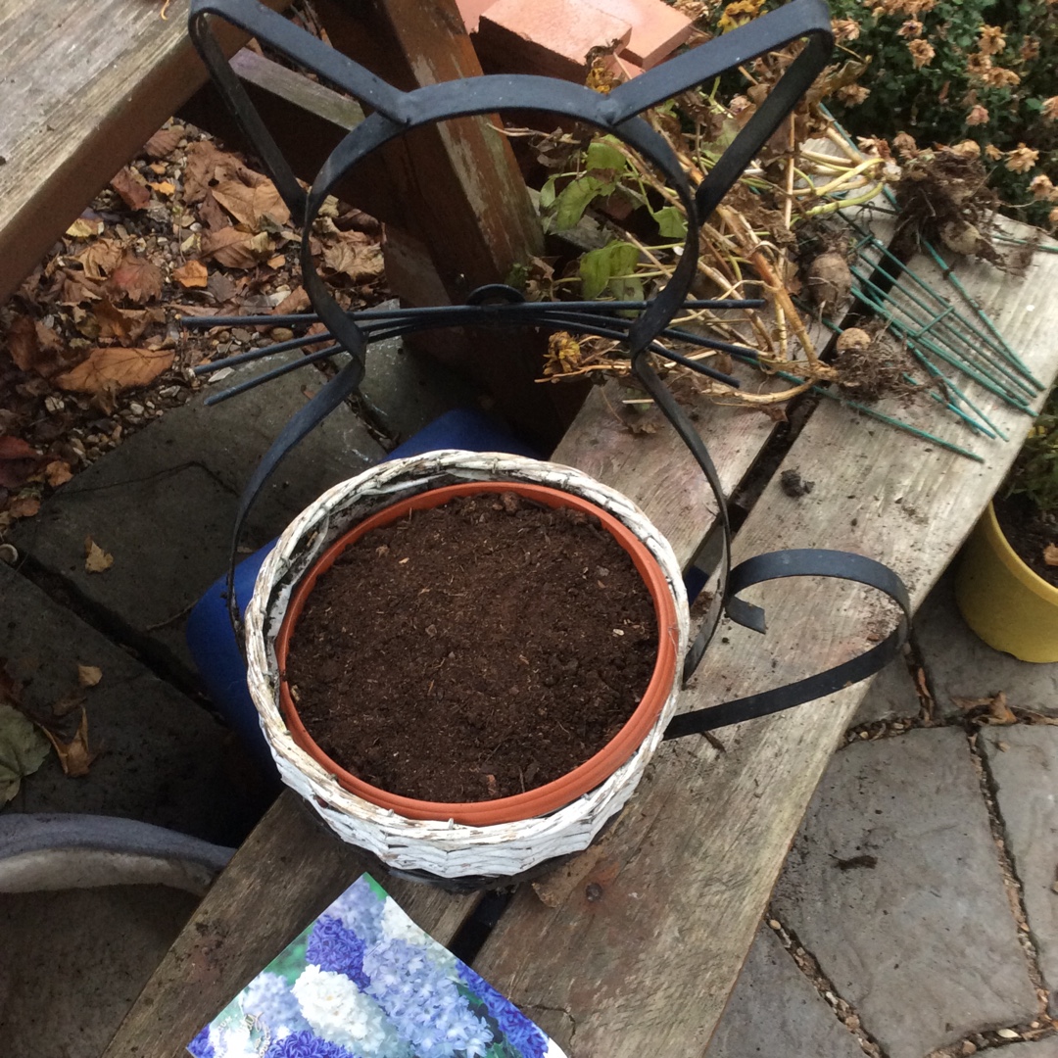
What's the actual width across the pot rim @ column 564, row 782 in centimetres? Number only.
21.3
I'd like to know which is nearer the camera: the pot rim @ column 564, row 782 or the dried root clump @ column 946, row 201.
pot rim
